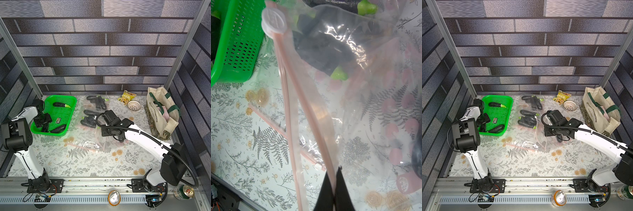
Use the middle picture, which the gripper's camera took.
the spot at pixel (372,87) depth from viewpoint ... 8.5 inches
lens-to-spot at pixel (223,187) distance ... 14.3 inches
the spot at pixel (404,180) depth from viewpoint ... 7.5 inches
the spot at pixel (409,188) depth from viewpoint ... 7.4 inches
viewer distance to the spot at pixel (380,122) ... 8.3 inches
